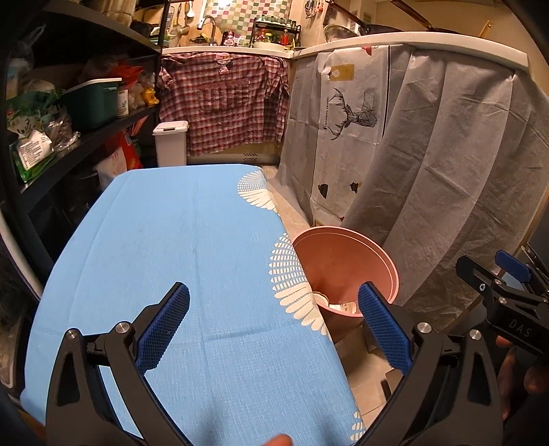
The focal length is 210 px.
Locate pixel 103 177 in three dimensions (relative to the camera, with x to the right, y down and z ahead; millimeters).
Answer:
(-601, -160, 545)

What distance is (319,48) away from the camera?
701 mm

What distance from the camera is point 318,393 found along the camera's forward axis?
18.0 cm

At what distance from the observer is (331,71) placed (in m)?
0.575

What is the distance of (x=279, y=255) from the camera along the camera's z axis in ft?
1.160

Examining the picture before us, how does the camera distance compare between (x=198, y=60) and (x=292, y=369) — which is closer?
(x=292, y=369)

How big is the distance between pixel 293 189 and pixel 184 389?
108.1 cm

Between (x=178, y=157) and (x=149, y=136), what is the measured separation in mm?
294

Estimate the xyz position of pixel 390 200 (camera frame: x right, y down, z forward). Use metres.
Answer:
(0.298, -0.058, 0.483)

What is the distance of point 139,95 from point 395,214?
134.3cm

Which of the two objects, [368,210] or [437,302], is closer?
[437,302]

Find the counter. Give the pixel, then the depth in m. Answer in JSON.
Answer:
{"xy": [192, 240], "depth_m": 0.357}

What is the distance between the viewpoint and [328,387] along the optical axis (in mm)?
186

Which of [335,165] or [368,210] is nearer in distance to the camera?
[368,210]

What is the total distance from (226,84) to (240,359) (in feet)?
4.360

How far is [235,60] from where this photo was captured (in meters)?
0.971

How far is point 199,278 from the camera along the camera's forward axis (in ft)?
0.968

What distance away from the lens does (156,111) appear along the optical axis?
1007 mm
